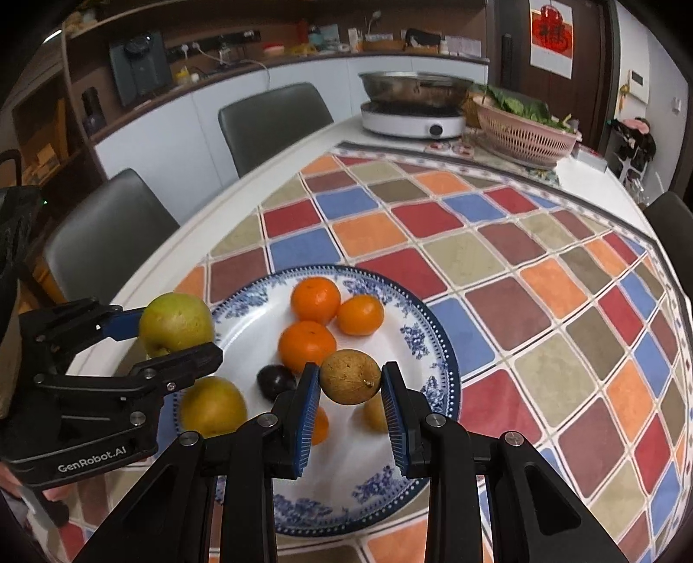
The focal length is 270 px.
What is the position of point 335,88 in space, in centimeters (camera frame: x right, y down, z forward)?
(-8.8, -123.3, 121.7)

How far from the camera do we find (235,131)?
546 millimetres

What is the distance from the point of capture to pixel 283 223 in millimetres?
319

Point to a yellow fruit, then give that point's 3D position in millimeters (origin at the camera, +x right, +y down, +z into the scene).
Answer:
[212, 406], at (-82, 65, 135)

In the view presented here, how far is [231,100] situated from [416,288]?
1.04m

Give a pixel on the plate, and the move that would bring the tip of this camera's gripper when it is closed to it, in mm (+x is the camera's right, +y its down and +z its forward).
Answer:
(438,347), offset (61, -2, 53)

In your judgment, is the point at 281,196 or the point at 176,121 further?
the point at 176,121

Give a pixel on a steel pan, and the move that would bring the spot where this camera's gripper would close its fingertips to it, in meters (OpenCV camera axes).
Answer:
[414, 97], offset (0.124, -0.431, 0.276)

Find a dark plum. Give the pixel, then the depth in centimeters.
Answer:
(276,381), 16.4 centimeters

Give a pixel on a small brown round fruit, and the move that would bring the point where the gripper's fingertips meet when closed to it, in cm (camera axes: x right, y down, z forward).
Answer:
(350, 377), offset (-0.1, -0.4, -2.3)

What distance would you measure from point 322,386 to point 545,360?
18.4 centimetres

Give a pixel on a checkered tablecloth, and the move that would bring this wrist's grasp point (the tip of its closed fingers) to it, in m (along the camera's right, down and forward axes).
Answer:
(520, 260), offset (0.182, -0.077, 0.116)

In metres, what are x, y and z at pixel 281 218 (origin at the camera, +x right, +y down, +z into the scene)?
(-0.089, -0.103, 0.327)

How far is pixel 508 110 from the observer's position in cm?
40.4

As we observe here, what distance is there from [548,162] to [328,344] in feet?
1.76

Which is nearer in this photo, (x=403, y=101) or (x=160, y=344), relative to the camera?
(x=160, y=344)

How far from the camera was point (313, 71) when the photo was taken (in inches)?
40.10

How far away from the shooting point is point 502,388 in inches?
6.59

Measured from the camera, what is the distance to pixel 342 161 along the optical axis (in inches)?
16.93

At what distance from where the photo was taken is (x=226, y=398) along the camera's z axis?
14.4 cm

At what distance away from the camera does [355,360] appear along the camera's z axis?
11.2 cm

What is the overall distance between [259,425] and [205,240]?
0.32 m

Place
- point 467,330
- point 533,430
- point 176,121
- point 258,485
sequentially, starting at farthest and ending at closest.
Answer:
point 176,121 → point 467,330 → point 533,430 → point 258,485
